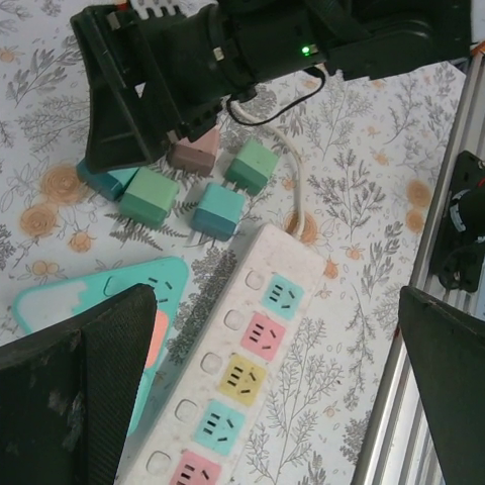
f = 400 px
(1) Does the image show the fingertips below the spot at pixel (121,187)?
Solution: Yes.
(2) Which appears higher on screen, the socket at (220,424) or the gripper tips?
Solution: The gripper tips.
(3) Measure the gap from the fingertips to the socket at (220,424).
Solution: 22.5 centimeters.
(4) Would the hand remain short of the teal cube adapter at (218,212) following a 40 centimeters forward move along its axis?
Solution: No.
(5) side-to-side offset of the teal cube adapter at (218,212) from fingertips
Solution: 5.5 centimeters left.
